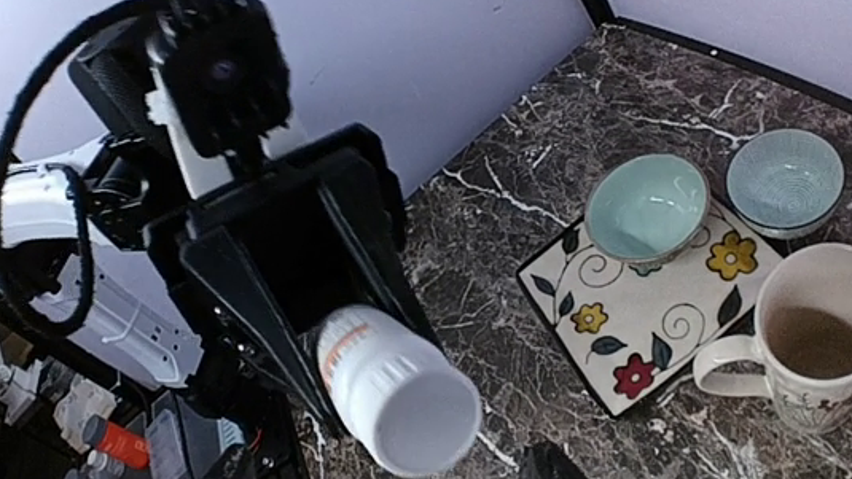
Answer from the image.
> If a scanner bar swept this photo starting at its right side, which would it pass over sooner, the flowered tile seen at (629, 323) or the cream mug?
The cream mug
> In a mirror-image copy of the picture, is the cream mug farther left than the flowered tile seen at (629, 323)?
Yes
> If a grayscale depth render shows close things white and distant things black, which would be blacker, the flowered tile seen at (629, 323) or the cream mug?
The flowered tile
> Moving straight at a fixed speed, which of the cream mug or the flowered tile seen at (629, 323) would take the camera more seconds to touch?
The flowered tile
